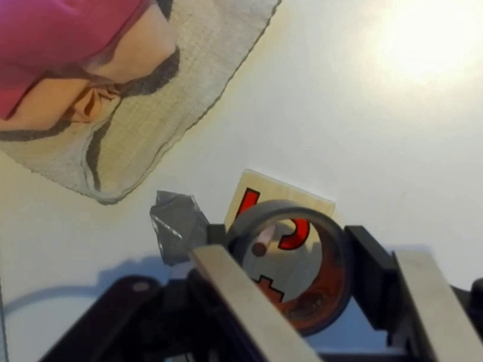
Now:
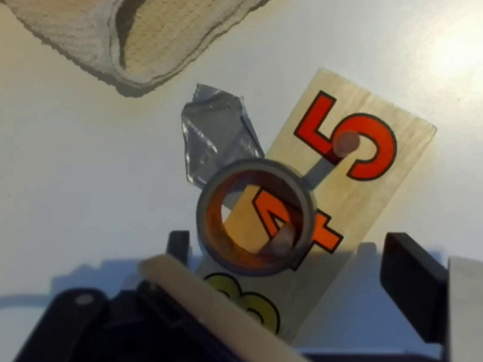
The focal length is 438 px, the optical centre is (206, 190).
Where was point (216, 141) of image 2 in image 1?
[179, 230]
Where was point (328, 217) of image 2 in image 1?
[270, 280]
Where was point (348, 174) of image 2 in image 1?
[279, 246]
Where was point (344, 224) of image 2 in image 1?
[282, 284]
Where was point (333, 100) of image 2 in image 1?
[258, 193]
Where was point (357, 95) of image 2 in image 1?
[274, 187]
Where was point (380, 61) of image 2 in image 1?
[288, 157]
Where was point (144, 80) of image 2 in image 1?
[116, 192]
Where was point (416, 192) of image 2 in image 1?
hidden
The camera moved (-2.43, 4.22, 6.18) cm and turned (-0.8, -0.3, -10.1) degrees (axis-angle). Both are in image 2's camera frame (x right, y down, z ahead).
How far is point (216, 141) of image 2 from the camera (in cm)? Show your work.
Same point in image 1: (179, 230)
Lens distortion: small
Corrected for the turn = (179, 230) rotated by (0.8, 0.3, 10.1) degrees = (175, 219)
Shift in y = 219 - 141 = 78 px
Pixels from centre = 219 - 190 = 29 px
Depth = (focal length × move down - pixels from centre × move ahead) / shift = (438 × 4.22 - 29 × 6.18) / 78 = (1848.36 - 179.22) / 78 = 1669.14 / 78 = 21.4 cm
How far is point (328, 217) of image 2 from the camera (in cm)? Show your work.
Same point in image 1: (270, 280)
Lens distortion: small
Corrected for the turn = (270, 280) rotated by (0.8, 0.3, 10.1) degrees = (256, 284)
Shift in x = 256 - 328 = -72 px
Pixels from centre = 256 - 206 = 50 px
Depth = (focal length × move right - pixels from centre × move ahead) / shift = (438 × (-2.43) - 50 × 6.18) / (-72) = (-1064.34 - 309) / (-72) = -1373.34 / (-72) = 19.1 cm
